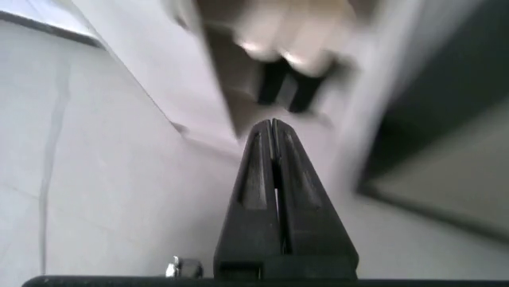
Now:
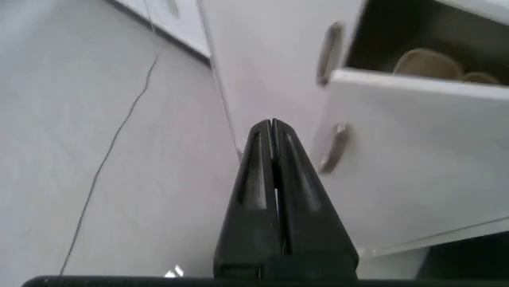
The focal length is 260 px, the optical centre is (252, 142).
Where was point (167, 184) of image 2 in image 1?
[119, 180]
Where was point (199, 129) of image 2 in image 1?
[135, 119]
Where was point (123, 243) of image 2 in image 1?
[94, 246]
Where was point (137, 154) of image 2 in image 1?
[80, 161]
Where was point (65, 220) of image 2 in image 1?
[25, 247]
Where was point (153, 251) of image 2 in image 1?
[125, 243]
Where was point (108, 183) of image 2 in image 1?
[59, 198]
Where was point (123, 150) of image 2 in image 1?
[64, 162]
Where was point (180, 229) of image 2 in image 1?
[145, 215]
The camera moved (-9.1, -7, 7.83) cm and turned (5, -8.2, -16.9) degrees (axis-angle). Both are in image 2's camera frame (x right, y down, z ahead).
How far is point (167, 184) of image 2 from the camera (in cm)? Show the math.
Match in image 1: (119, 180)
Lens distortion: small
Corrected for the turn = (119, 180) rotated by (-5, 8.2, 16.9) degrees = (153, 167)
Shift in y = 167 - 184 = -17 px
Pixels from centre = 167 - 142 = 25 px
Depth = (focal length * move down - pixels from centre * move ahead) / shift = (260 * (-7) - 25 * 7.83) / (-17) = (-1820 - 195.75) / (-17) = -2015.75 / (-17) = 118.6 cm
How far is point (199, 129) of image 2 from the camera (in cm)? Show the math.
Match in image 1: (135, 119)
Lens distortion: small
Corrected for the turn = (135, 119) rotated by (-5, 8.2, 16.9) degrees = (185, 116)
Shift in x = 185 - 199 = -14 px
Pixels from centre = 185 - 252 = -67 px
Depth = (focal length * move right - pixels from centre * move ahead) / shift = (260 * (-9.1) - (-67) * 7.83) / (-14) = (-2366 - (-524.61)) / (-14) = -1841.39 / (-14) = 131.5 cm
